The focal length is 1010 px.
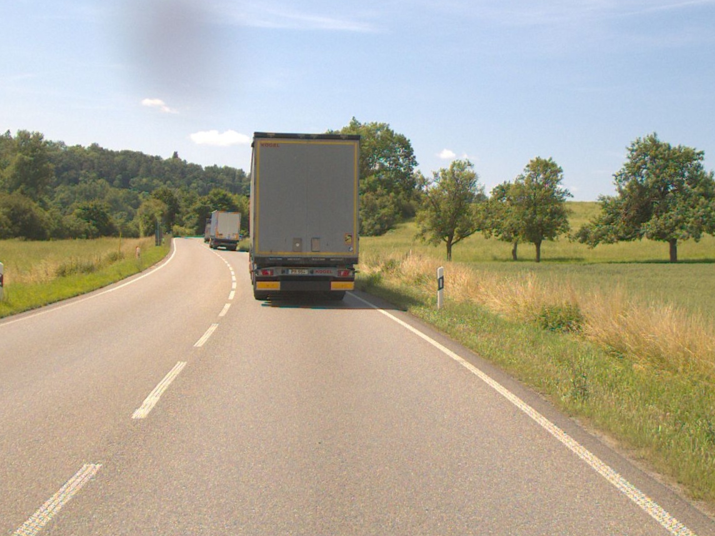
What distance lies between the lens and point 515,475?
22.3ft

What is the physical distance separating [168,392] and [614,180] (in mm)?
53953

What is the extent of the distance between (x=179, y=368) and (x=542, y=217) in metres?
49.2

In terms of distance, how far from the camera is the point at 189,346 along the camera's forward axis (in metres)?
14.9

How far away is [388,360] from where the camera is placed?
13.2 meters

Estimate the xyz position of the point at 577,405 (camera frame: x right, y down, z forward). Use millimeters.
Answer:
(2125, 1258, 9775)

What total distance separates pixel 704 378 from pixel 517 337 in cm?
427

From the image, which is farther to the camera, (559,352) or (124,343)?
(124,343)

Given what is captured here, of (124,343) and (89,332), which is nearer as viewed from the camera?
(124,343)

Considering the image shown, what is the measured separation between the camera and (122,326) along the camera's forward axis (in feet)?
59.2

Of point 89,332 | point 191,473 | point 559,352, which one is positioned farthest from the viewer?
point 89,332

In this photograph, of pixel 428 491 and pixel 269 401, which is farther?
pixel 269 401

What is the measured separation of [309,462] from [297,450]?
1.78ft

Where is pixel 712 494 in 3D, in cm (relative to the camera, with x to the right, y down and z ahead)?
(227, 138, 649)

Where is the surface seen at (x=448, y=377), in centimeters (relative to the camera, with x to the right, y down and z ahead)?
(105, 120, 1169)

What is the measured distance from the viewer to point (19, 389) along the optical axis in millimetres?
10310

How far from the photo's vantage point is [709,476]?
687 centimetres

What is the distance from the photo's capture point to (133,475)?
6.69 meters

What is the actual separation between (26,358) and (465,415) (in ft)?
21.4

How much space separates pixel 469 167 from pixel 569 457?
183 feet

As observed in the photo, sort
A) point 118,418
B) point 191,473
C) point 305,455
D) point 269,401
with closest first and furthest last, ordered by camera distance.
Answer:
point 191,473, point 305,455, point 118,418, point 269,401

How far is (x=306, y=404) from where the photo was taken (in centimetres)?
962

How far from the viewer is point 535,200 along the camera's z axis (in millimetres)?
60800
